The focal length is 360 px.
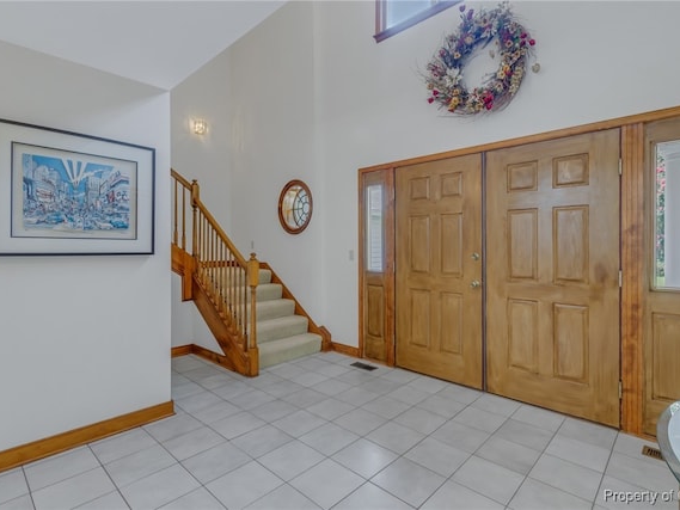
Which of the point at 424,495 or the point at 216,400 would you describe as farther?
the point at 216,400

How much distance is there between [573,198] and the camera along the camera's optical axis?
2.60m

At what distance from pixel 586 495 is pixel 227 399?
252 centimetres

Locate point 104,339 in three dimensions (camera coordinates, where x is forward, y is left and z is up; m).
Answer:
(2.45, 1.56, -0.56)

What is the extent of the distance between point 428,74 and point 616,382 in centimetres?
293

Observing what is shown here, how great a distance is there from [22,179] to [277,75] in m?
3.65

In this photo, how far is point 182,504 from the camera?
1.79m

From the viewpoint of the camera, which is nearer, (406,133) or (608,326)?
(608,326)

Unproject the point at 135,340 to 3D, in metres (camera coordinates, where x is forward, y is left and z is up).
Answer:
(2.59, 1.43, -0.60)

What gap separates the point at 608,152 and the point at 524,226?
0.73m

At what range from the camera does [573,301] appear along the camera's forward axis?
2.63 metres

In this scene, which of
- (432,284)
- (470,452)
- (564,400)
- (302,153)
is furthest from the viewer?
(302,153)

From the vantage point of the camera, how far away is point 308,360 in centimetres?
406

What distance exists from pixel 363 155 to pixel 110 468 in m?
3.35

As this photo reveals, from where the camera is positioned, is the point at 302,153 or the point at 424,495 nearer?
the point at 424,495

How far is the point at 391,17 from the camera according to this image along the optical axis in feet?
12.5

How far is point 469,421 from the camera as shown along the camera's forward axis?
262 cm

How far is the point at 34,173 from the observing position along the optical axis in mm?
2147

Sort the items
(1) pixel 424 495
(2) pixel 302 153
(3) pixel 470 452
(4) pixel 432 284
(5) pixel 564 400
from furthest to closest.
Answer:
(2) pixel 302 153 → (4) pixel 432 284 → (5) pixel 564 400 → (3) pixel 470 452 → (1) pixel 424 495

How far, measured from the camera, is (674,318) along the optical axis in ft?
7.30

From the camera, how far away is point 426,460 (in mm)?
2138

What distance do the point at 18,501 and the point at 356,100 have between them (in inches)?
160

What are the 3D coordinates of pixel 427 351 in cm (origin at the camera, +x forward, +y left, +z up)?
(351, -85, -94)
